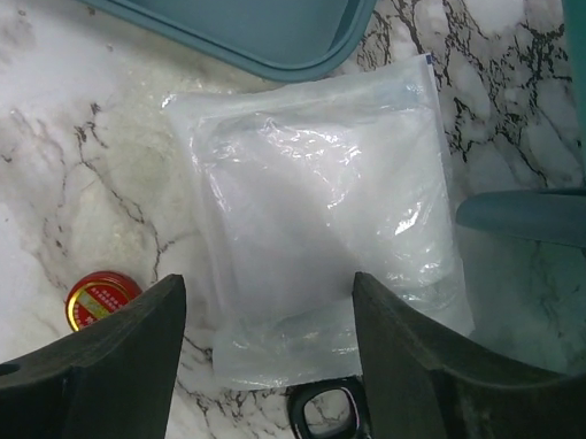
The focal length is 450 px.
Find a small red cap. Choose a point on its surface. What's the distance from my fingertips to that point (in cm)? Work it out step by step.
Where the fingertips would meet: pixel (268, 284), depth: about 14.9 cm
Small red cap: pixel (98, 293), depth: about 15.5 cm
Ahead = object depth - fingertip depth = 15.5 - 14.9 = 0.6 cm
Right of the fingertips: about -5.9 cm
Down from the fingertips: about 0.4 cm
Total distance = sqrt(ahead^2 + right^2 + down^2) = sqrt(0.6^2 + (-5.9)^2 + 0.4^2) = 5.9 cm
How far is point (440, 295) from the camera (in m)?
0.159
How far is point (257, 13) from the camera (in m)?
0.152
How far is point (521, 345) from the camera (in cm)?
18.0
